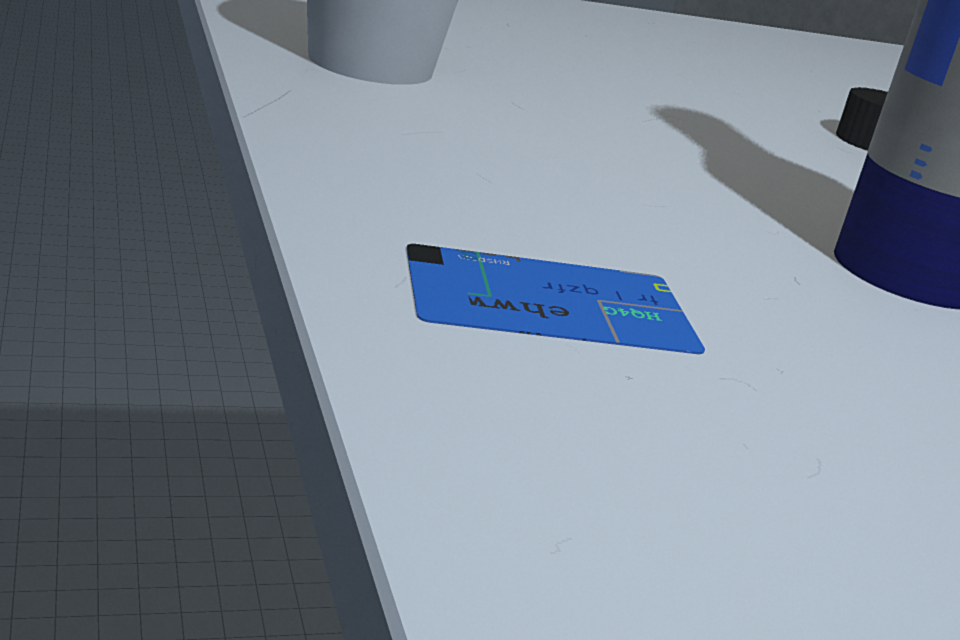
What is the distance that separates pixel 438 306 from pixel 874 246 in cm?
17.6

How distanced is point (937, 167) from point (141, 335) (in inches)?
75.43

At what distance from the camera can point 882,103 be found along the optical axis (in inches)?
23.81

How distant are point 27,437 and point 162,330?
419 millimetres

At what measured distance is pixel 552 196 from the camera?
1.498ft

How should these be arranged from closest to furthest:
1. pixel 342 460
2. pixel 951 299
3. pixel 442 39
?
pixel 342 460, pixel 951 299, pixel 442 39

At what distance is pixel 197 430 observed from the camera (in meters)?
1.93

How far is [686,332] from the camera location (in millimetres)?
366

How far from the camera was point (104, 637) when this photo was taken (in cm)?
148.5

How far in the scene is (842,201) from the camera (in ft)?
1.72

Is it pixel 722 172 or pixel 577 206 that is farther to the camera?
pixel 722 172

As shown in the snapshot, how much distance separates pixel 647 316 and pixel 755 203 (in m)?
0.15

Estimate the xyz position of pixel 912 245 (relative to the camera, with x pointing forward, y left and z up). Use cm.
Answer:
(42.4, -15.1, 2.6)

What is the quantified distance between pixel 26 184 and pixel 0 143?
0.837 feet

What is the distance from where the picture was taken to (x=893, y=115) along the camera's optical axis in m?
0.42

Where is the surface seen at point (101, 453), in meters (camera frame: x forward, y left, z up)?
(1.826, 0.568, -0.200)

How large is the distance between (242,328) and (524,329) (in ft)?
6.47

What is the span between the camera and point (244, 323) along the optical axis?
2.28m

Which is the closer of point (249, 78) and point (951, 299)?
point (951, 299)

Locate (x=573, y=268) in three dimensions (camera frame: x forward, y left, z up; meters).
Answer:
(0.394, -0.030, 0.017)

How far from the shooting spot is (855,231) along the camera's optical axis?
442 mm

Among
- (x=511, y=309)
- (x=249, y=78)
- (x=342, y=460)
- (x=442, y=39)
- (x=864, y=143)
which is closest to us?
(x=342, y=460)

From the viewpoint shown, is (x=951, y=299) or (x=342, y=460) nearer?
(x=342, y=460)
